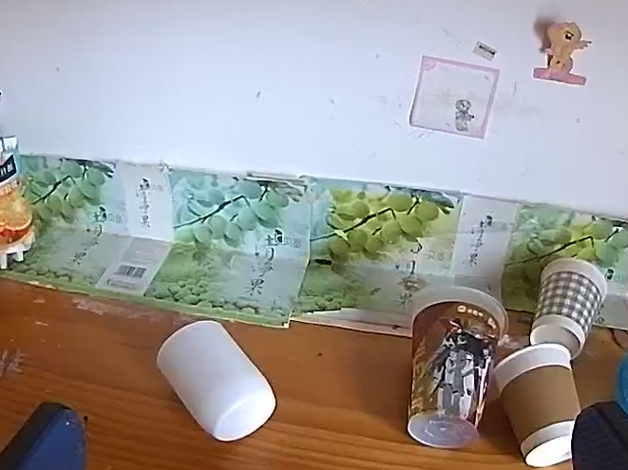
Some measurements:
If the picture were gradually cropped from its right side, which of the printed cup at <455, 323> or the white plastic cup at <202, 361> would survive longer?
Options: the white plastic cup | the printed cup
the white plastic cup
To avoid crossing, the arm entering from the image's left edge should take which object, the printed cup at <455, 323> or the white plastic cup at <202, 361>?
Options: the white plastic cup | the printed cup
the white plastic cup
